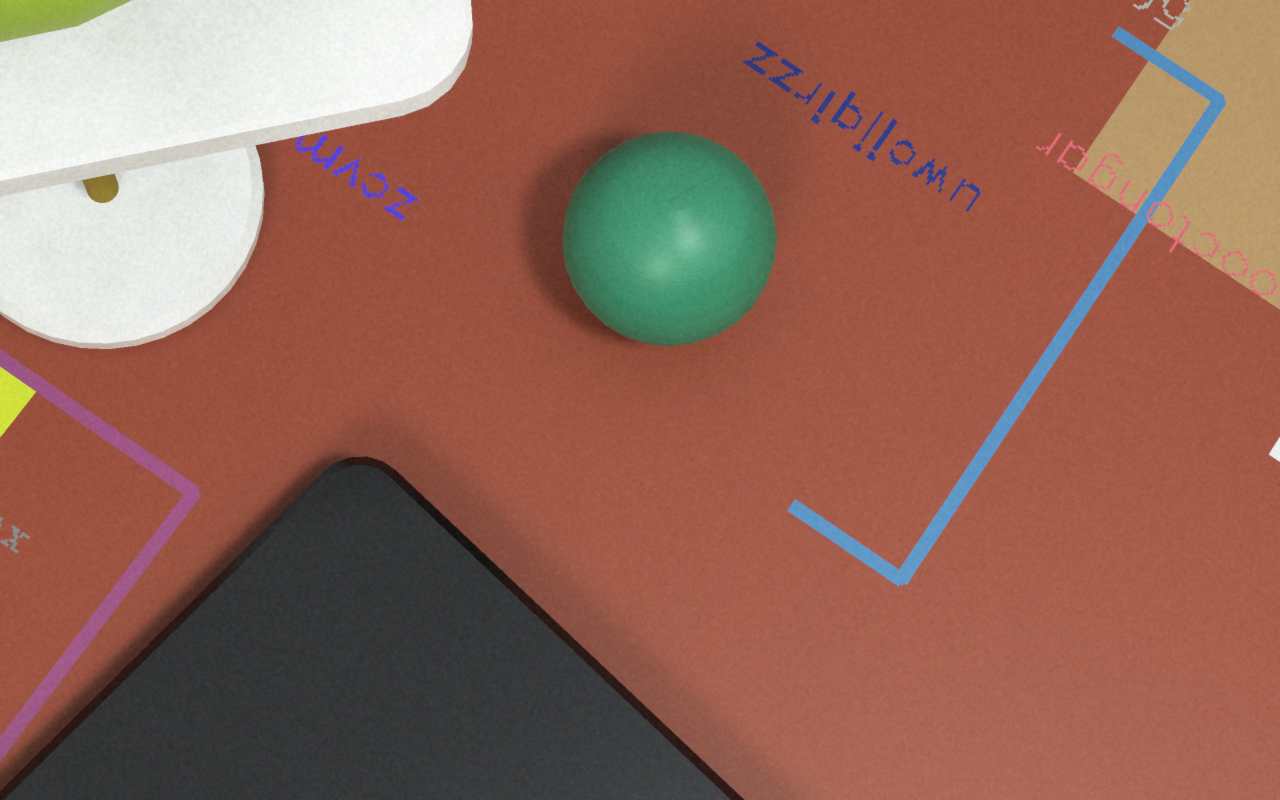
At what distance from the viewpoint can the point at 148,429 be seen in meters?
0.48

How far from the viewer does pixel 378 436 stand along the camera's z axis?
1.593 feet

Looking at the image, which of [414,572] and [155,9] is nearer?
[155,9]

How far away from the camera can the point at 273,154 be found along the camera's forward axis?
0.50 metres

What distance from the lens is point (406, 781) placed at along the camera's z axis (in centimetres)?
45.8

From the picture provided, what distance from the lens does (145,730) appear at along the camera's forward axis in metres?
0.46

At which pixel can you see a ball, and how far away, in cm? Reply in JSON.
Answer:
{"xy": [669, 238], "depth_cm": 45.9}

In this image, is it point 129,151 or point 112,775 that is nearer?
point 129,151

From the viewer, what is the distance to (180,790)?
0.46 metres

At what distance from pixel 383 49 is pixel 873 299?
165mm

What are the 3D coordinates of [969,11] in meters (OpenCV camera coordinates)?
(0.066, -0.078, 0.517)

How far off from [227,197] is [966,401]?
14.6 cm

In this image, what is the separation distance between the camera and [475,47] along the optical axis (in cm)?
50.7

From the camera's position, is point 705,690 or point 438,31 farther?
point 705,690

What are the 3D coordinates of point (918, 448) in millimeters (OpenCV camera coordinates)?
(53, 9, 493)

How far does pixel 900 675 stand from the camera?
48.2 cm

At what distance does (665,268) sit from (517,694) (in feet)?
0.27

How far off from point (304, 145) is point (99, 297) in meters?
0.05
